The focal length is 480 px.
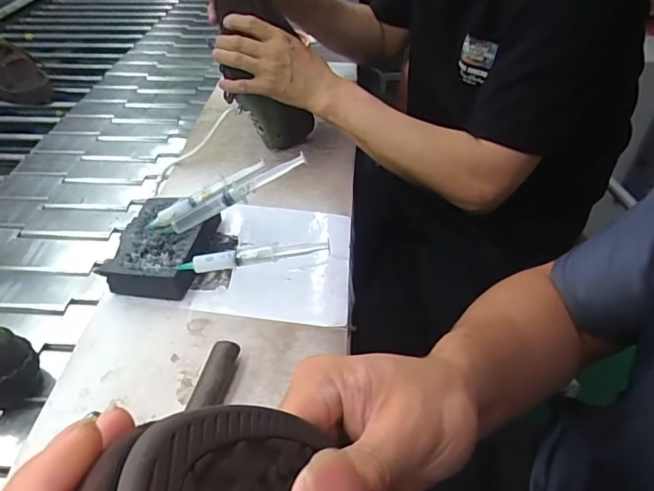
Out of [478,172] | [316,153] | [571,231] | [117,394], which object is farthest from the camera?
[571,231]

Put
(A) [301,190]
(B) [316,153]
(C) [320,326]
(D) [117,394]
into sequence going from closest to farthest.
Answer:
(D) [117,394], (C) [320,326], (A) [301,190], (B) [316,153]

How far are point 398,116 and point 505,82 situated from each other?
0.13 m

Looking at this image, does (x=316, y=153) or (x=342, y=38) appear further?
(x=342, y=38)

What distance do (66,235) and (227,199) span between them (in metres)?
0.29

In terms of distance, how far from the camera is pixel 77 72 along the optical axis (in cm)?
107.9

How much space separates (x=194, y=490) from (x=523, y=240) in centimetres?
78.1

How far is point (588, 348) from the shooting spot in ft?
1.33

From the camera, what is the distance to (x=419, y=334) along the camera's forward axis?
87.4 centimetres

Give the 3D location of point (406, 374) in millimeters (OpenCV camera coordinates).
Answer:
(38, 62, 232)

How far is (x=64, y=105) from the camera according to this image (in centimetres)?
94.8

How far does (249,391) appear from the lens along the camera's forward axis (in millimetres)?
413

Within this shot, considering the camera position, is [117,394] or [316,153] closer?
[117,394]

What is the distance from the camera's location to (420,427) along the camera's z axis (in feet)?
0.68

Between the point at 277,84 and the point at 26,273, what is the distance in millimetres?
394

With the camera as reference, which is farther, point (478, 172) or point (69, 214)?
point (69, 214)

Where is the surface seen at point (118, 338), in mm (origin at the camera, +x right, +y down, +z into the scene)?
(-195, 87, 449)

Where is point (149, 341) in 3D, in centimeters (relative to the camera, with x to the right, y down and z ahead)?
(-16.6, 8.9, 44.9)

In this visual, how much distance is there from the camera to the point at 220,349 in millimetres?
415

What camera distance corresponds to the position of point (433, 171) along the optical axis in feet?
1.89

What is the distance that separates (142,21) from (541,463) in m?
1.43

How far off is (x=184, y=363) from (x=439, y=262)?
516 millimetres

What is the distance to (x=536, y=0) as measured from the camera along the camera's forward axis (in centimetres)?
52.6
